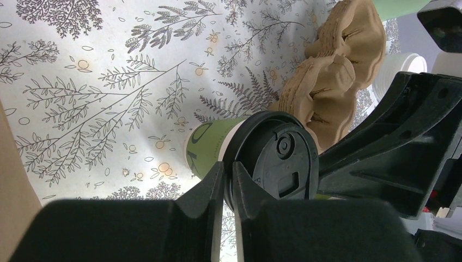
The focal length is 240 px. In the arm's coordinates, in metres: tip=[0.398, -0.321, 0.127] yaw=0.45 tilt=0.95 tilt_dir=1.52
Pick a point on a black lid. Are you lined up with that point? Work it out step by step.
Black lid: pixel (272, 144)
Spot straight below the gripper: (169, 144)
Error right in the picture: about 0.024 m
Error up in the picture: about 0.012 m
Picture right, in the arm's axes = (cos(yaw), sin(yaw)) = (cos(0.45), sin(0.45)) = (0.900, 0.435)
Picture up, in the arm's axes = (-sin(yaw), cos(yaw)) = (-0.435, 0.900)
Move = error right * picture right + error up * picture up = 0.024 * (0.900, 0.435) + 0.012 * (-0.435, 0.900) = (0.016, 0.021) m
Goal = tip + move = (0.398, -0.321) + (0.016, 0.021) = (0.414, -0.300) m
Distance to move = sqrt(0.016^2 + 0.021^2) = 0.026 m
Lined up (within 0.02 m)? 0.026 >= 0.02, so no
